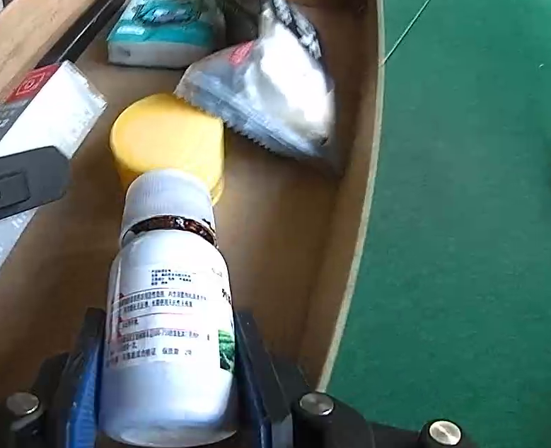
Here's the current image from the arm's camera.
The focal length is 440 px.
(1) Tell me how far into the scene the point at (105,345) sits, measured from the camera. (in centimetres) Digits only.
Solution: 9.9
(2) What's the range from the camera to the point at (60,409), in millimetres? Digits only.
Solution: 70
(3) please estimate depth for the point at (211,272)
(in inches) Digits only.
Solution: 4.3
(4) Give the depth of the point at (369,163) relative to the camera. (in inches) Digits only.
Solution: 5.6
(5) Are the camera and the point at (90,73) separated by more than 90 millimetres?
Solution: yes
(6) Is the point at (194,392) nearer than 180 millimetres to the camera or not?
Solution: yes
